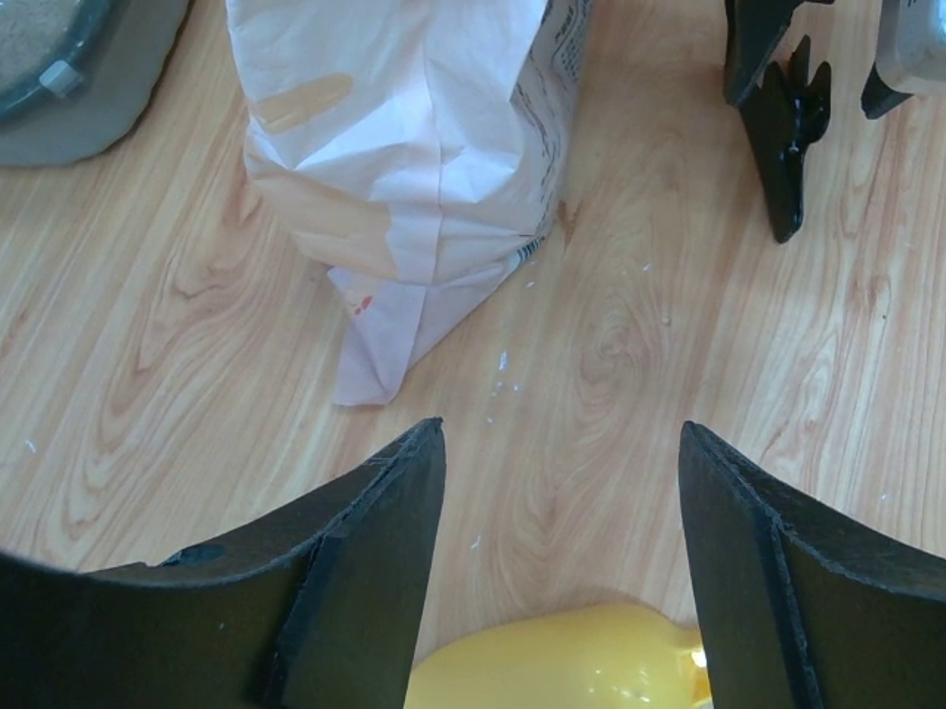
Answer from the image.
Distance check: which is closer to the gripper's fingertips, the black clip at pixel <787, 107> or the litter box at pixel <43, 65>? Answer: The black clip
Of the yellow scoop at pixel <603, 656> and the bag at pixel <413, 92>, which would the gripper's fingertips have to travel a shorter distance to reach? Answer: The bag
